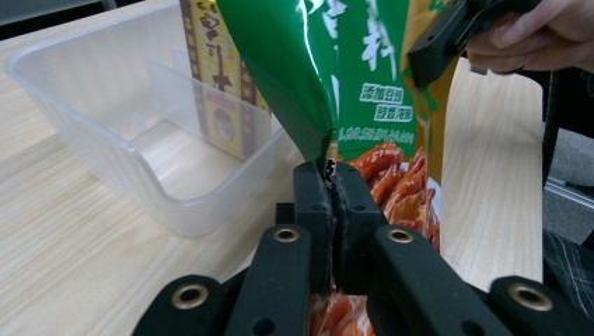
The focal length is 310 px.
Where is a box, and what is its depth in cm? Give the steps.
Position in the image: (108, 81)
Edge pixels: (86, 30), (234, 208)
Apparent size = √((234 − 86)² + (208 − 30)²) = 231 px
Physical size ≈ 16.4 cm
Depth = focal length × physical size ÷ apparent size = 310 × 16.4 ÷ 231 = 22.0 cm
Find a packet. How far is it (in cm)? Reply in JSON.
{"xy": [324, 48], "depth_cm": 9.8}
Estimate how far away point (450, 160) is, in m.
0.286
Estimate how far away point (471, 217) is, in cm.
24.2
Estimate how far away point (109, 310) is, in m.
0.172
